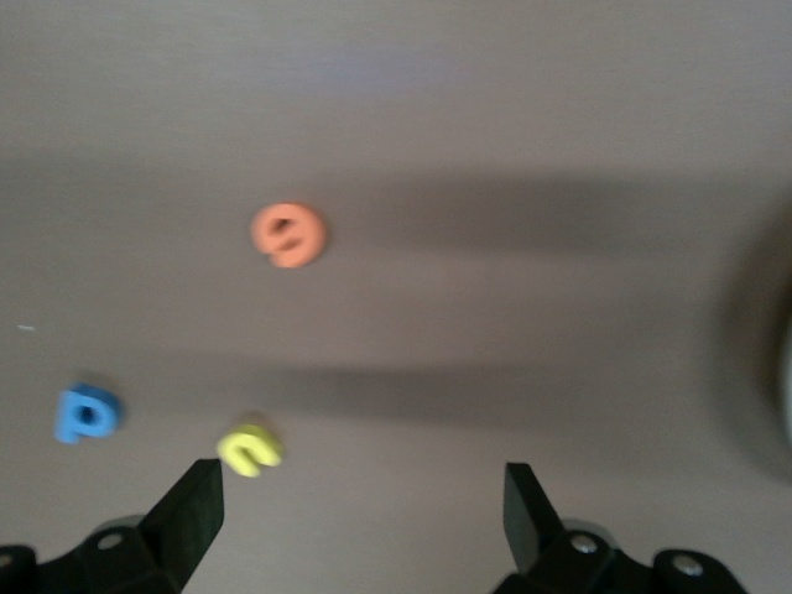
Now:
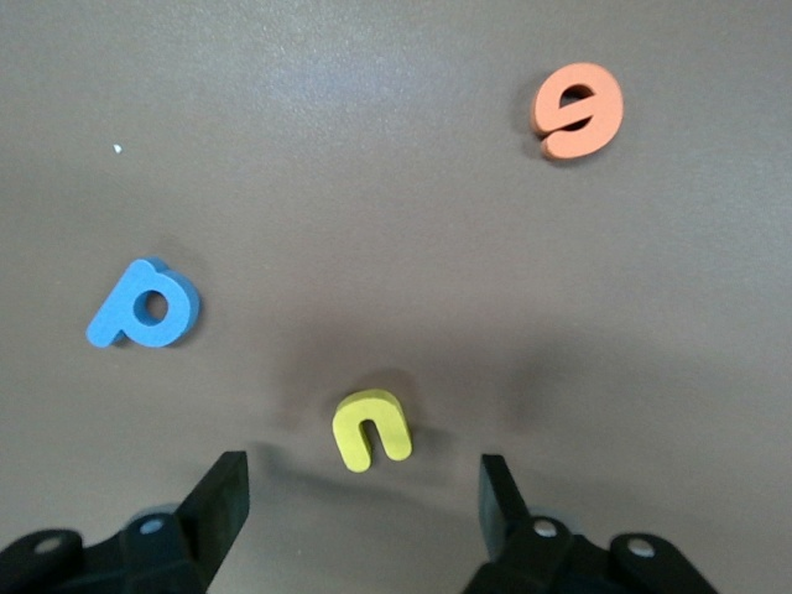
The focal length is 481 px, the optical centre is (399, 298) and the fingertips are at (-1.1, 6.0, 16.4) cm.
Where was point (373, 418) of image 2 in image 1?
[246, 447]
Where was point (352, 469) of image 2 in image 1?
[250, 476]
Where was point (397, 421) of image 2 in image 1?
[262, 444]
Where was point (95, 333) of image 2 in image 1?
[62, 437]
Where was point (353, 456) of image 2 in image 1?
[246, 468]
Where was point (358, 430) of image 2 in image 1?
[242, 453]
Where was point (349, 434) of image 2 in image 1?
[236, 459]
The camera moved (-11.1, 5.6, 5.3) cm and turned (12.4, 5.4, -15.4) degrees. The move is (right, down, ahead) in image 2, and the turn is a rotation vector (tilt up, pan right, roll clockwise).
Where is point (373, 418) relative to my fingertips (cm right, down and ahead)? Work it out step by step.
Same point in image 1: (246, 447)
Lens distortion: small
With the camera's turn undone = (246, 447) rotated by (-12.4, -5.4, 15.4) degrees = (124, 518)
Disparity in x = 124 - 373 = -249 px
Pixels from centre = 124 - 399 = -275 px
Depth = (focal length × move right - pixels from centre × move ahead) / disparity = (481 × (-11.1) - (-275) × 5.3) / (-249) = (-5339.1 - (-1457.5)) / (-249) = -3881.6 / (-249) = 15.6 cm
Right of the camera = (x - centre x) × depth / focal length = (373 - 399) × 15.6 / 481 = -0.8 cm
Down from the camera = (y - centre y) × depth / focal length = (418 - 298) × 15.6 / 481 = 3.9 cm
From the fingertips = (right, down, depth) - fingertips = (-0.8, 3.9, 15.6) - (-1.1, 6.0, 16.4) = (0.3, -2.1, -0.8) cm
Would the fingertips close on that exact spot? no
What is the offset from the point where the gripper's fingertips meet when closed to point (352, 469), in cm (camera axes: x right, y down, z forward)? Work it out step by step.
Same point in image 1: (250, 476)
Lens distortion: small
With the camera's turn undone = (250, 476) rotated by (-12.4, -5.4, 15.4) degrees = (116, 554)
Disparity in x = 116 - 352 = -236 px
Pixels from centre = 116 - 399 = -283 px
Depth = (focal length × move right - pixels from centre × move ahead) / disparity = (481 × (-11.1) - (-283) × 5.3) / (-236) = (-5339.1 - (-1499.9)) / (-236) = -3839.2 / (-236) = 16.3 cm
Right of the camera = (x - centre x) × depth / focal length = (352 - 399) × 16.3 / 481 = -1.6 cm
Down from the camera = (y - centre y) × depth / focal length = (469 - 298) × 16.3 / 481 = 5.8 cm
From the fingertips = (right, down, depth) - fingertips = (-1.6, 5.8, 16.3) - (-1.1, 6.0, 16.4) = (-0.5, -0.2, -0.1) cm
Would the fingertips close on that exact spot? yes
